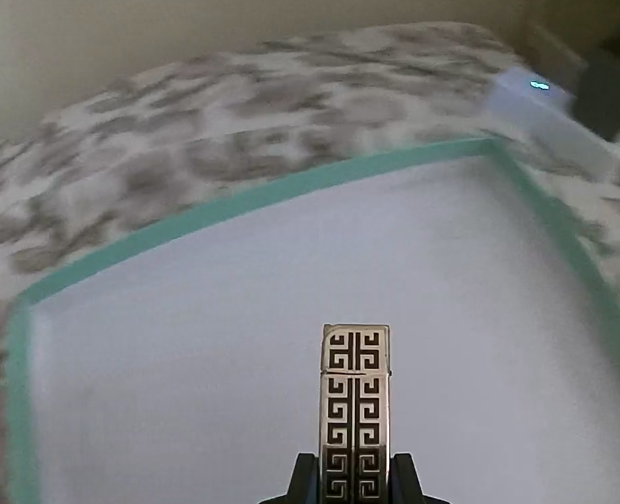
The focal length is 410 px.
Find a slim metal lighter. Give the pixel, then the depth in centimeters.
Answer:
(355, 422), 10.4 centimeters

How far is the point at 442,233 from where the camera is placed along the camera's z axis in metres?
0.214

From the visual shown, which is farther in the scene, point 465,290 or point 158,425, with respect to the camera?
point 465,290

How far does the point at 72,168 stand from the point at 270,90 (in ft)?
0.566

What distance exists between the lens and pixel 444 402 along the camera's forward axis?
160 mm

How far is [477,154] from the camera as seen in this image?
0.227m

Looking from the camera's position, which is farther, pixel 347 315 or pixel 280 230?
pixel 280 230

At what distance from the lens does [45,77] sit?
384mm

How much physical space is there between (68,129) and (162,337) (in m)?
0.283

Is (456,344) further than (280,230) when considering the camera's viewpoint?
No

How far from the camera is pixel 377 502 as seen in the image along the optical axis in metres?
0.091

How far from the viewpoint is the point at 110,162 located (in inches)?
11.61

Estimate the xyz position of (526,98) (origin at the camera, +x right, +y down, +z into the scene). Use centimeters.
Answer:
(14.9, -12.1, 25.8)

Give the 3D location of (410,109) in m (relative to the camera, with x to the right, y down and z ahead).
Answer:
(0.071, -0.109, 0.290)

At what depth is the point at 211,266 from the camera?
0.214 metres

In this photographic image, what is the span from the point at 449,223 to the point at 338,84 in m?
0.166

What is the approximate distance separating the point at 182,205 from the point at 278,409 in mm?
146

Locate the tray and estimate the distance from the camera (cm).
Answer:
[181, 382], 17.8 cm

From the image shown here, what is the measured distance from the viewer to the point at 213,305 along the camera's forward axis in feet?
0.657
